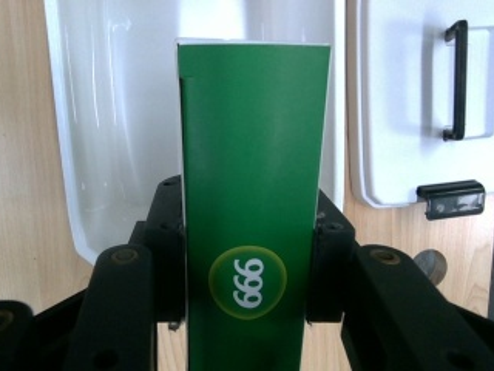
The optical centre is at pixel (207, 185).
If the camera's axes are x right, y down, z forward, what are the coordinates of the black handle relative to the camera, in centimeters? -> (22.7, -13.9, 30.2)
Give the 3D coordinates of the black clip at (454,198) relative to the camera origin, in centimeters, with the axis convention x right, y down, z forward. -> (25.0, 1.4, 33.7)
